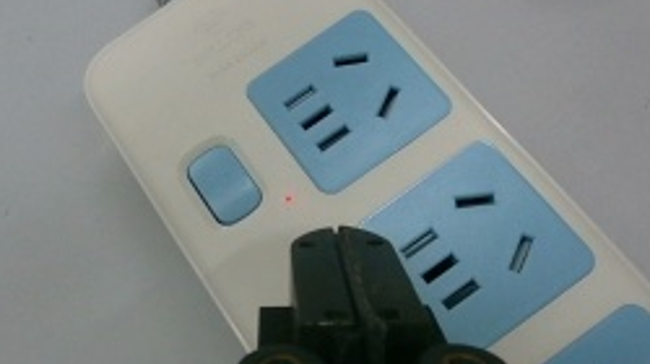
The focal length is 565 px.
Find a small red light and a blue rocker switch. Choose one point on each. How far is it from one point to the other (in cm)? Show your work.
Small red light: at (287, 198), depth ≈ 12.0 cm
Blue rocker switch: at (222, 186), depth ≈ 12.4 cm
Gap in the image plane ≈ 1.5 cm
Depth gap = 12.4 - 12.0 = 0.4 cm
Straight-line distance = sqrt(gap in the image plane^2 + depth gap^2) = sqrt(1.5^2 + 0.4^2) = 1.6 cm
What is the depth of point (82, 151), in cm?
16.4
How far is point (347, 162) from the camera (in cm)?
12.0
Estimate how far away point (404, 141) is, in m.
0.12
